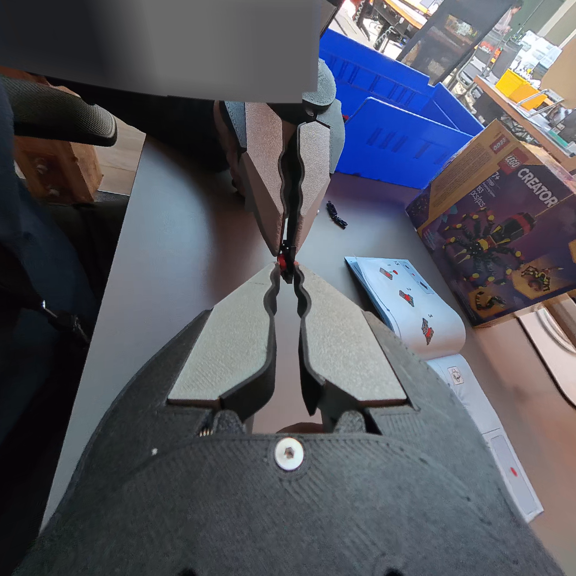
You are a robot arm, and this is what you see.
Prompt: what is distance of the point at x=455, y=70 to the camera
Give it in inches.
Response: 174.8 inches.

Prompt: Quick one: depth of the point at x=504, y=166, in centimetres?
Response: About 26.6 centimetres from the camera.

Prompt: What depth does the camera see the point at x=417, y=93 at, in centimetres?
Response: Around 47.9 centimetres.

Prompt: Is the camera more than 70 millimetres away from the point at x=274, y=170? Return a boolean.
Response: True

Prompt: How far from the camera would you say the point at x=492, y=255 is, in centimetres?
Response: That's 27.7 centimetres.

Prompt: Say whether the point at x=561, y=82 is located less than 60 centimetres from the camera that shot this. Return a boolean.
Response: False

